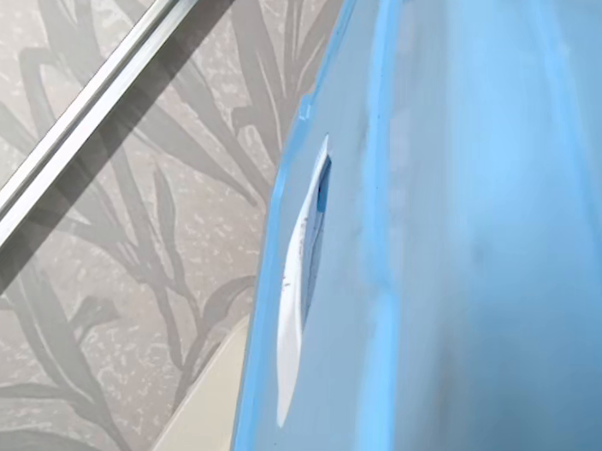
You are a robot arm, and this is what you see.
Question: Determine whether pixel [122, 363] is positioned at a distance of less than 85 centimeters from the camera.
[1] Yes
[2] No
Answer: 1

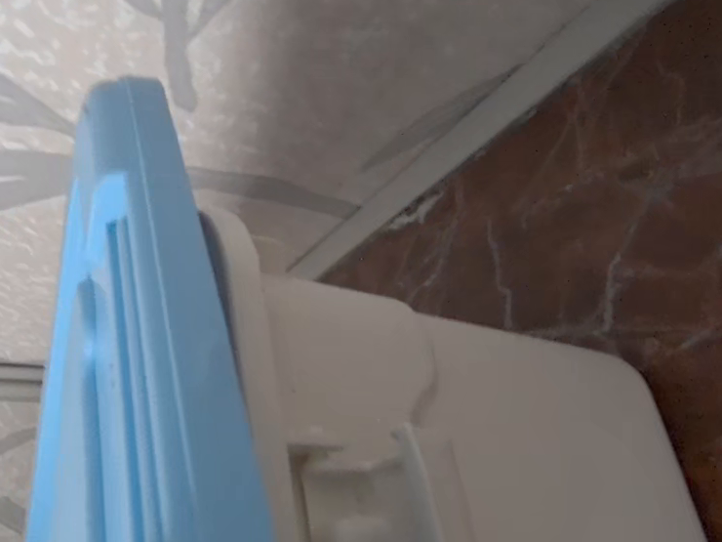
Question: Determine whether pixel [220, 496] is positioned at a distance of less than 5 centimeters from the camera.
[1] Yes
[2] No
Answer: 2

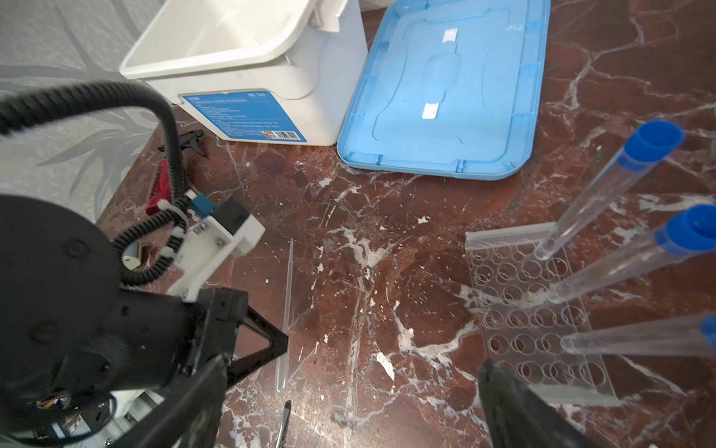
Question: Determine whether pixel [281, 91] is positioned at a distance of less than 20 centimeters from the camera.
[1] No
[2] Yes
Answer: 1

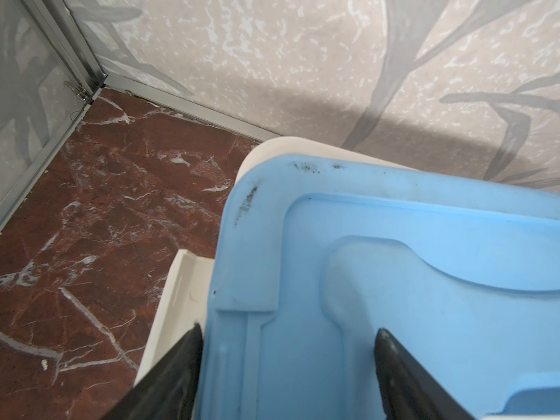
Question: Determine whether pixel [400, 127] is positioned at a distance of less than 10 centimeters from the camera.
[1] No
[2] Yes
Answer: 1

